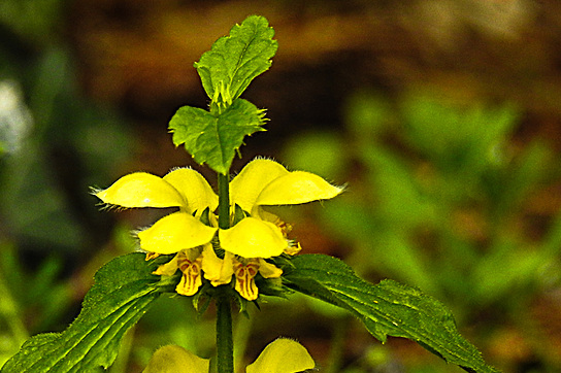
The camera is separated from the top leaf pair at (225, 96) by 16.8 cm.
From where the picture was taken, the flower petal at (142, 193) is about 17.7 cm away.
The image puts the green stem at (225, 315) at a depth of 17.9 cm.
